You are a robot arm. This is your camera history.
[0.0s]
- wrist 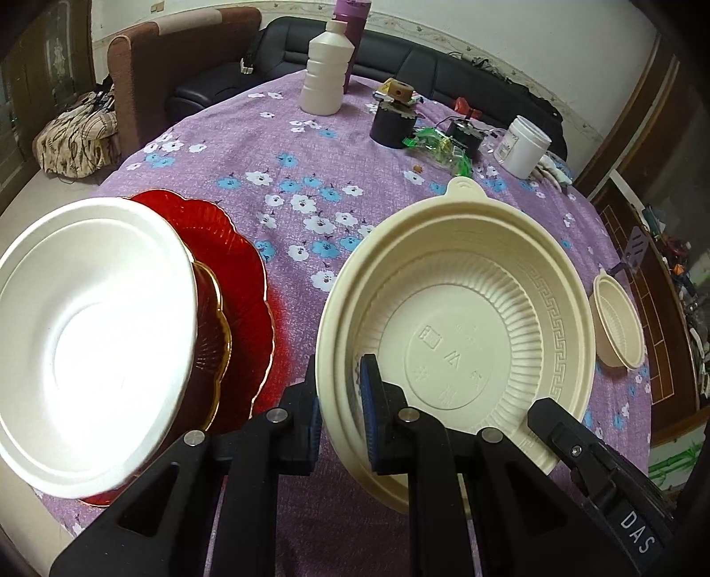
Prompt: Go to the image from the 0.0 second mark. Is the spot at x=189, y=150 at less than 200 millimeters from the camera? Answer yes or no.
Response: No.

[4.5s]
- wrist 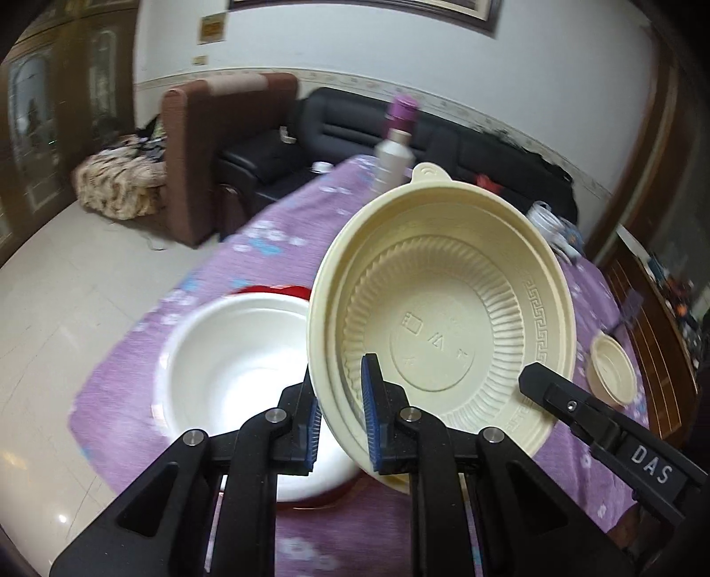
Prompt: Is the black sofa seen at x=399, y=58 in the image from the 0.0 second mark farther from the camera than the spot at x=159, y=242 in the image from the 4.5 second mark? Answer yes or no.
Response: No.

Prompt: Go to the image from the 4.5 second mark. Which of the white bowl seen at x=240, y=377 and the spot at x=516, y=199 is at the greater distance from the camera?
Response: The spot at x=516, y=199.

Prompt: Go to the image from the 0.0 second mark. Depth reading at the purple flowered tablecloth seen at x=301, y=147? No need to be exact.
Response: 294 millimeters.

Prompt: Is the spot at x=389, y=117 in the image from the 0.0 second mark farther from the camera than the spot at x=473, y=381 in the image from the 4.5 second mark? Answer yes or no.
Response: Yes.

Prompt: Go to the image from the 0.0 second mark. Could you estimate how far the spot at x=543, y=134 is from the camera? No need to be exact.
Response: 354 millimeters.

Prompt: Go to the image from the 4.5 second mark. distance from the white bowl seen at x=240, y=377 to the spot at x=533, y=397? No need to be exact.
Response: 206 millimeters.

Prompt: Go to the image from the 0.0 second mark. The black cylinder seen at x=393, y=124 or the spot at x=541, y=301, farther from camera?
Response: The black cylinder seen at x=393, y=124.

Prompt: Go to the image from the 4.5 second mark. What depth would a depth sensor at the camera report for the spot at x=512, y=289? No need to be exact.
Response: 143 millimeters.

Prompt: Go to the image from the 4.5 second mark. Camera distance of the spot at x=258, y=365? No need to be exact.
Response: 215 millimeters.

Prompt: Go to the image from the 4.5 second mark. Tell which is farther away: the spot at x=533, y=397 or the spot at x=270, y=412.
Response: The spot at x=533, y=397.

